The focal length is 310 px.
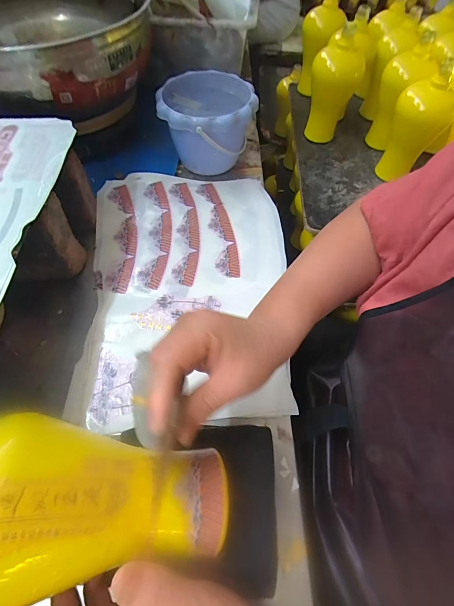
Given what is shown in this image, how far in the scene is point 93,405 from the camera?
346 millimetres

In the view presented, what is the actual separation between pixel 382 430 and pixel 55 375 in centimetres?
34.4

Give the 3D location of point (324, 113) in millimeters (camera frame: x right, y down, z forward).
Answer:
(241, -471, 781)

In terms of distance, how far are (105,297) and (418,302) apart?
1.185 ft

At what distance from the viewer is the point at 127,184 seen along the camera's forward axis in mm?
523

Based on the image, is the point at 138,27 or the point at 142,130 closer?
the point at 138,27

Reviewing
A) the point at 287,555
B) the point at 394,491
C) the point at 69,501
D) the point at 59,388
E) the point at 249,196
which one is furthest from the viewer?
the point at 249,196

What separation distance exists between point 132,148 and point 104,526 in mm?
573

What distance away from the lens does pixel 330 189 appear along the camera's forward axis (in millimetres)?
674

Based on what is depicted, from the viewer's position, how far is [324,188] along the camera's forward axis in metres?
0.675

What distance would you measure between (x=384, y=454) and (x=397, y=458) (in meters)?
0.011

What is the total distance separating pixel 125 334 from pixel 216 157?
0.316 metres

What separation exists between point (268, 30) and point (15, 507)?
249.8 centimetres

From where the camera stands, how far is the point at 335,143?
0.780 metres

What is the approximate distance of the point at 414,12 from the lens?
2.295 feet

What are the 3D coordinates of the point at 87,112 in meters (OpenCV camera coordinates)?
(-0.208, -0.283, 0.468)

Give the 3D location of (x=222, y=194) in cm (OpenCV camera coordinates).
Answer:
(-0.8, -18.2, 52.7)

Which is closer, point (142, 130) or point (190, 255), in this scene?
point (190, 255)

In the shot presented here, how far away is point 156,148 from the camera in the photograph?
1.943ft

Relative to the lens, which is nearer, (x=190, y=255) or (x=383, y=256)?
(x=383, y=256)

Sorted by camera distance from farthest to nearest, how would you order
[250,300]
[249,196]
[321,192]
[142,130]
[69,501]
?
1. [321,192]
2. [142,130]
3. [249,196]
4. [250,300]
5. [69,501]

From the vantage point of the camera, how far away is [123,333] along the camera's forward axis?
389 mm

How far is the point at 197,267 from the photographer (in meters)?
0.453
